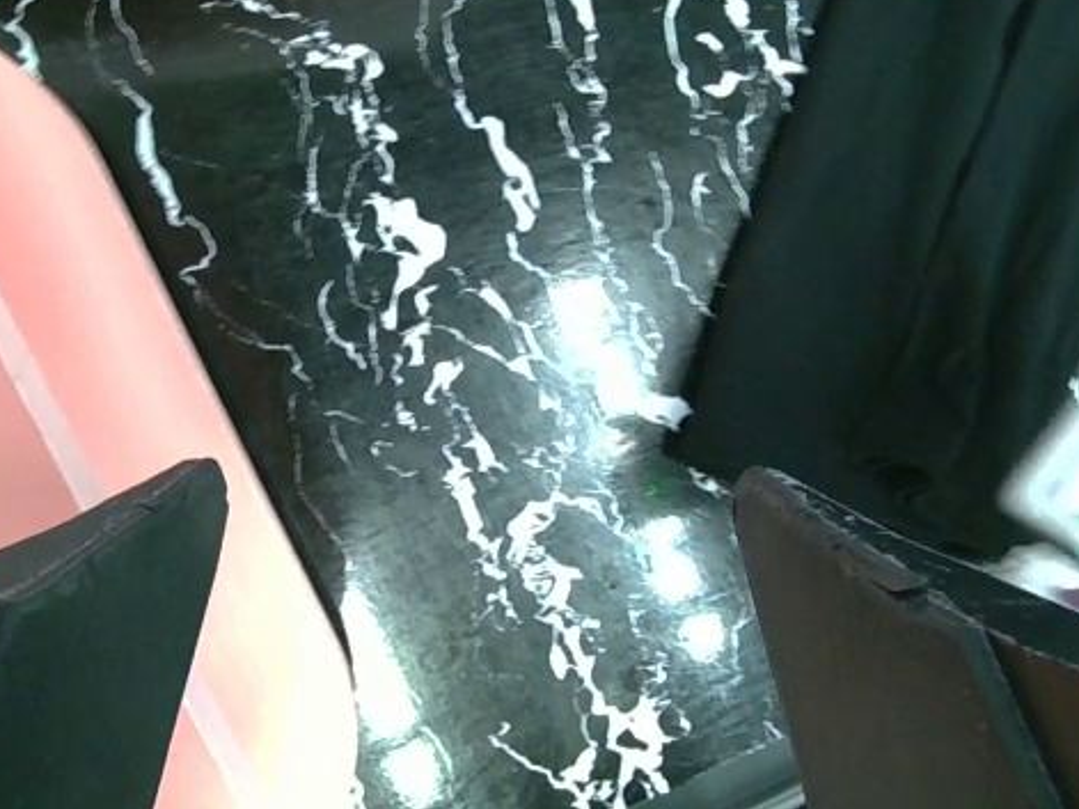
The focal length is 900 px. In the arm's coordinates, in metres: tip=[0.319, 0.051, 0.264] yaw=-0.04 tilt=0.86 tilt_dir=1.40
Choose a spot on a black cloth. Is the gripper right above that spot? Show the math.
Black cloth: pixel (1004, 106)
Where the gripper would land: (399, 414)
Offset right in the image ≈ 0.287 m
Offset up in the image ≈ 0.150 m
Image right, in the arm's axes = (cos(yaw), sin(yaw)) = (cos(-0.04), sin(-0.04)) = (0.999, -0.040)
Image up, in the arm's axes = (-sin(yaw), cos(yaw)) = (0.040, 0.999)
Move = offset right × image right + offset up × image up = 0.287 × (0.999, -0.040) + 0.150 × (0.040, 0.999) = (0.293, 0.138) m
New position = tip + move = (0.319, 0.051) + (0.293, 0.138) = (0.612, 0.189) m
Length of the move = √(0.293² + 0.138²) = 0.324 m
Lined up (within 0.02 m)? 0.324 ≥ 0.02, so no
